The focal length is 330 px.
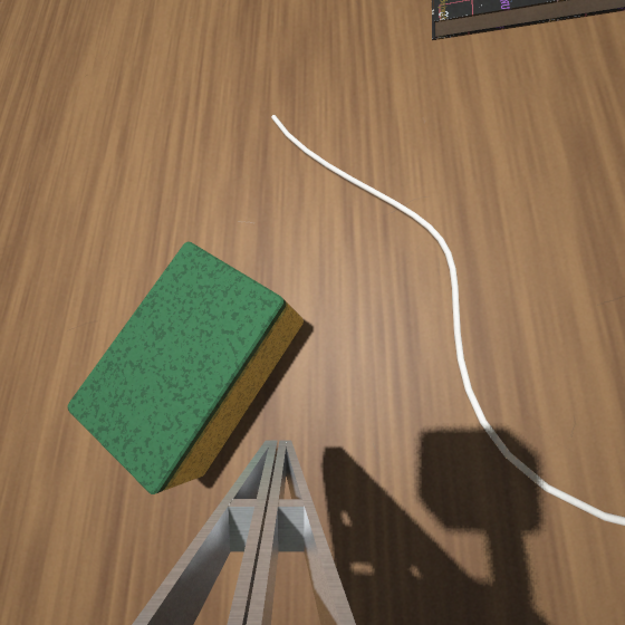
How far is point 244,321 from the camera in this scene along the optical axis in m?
0.144

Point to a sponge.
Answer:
(184, 369)

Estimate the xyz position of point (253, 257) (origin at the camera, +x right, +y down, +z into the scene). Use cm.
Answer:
(-3.5, -3.3, 19.7)

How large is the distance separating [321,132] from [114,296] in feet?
0.553

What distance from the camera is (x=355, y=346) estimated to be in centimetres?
17.0

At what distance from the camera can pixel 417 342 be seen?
0.164 m

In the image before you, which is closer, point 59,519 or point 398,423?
point 398,423

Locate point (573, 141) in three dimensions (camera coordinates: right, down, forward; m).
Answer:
(0.137, -0.090, 0.174)

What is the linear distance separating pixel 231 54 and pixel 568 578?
35.8 centimetres

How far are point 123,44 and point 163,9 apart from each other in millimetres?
45

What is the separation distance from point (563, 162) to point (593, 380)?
0.111 meters

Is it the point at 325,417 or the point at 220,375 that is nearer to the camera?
the point at 220,375

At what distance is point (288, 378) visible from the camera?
0.567 ft

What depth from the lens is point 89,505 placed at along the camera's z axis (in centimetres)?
17.8

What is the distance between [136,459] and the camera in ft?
0.453

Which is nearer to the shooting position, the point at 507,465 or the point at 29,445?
the point at 507,465

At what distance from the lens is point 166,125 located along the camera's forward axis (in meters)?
0.243

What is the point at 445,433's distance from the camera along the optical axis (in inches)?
5.91
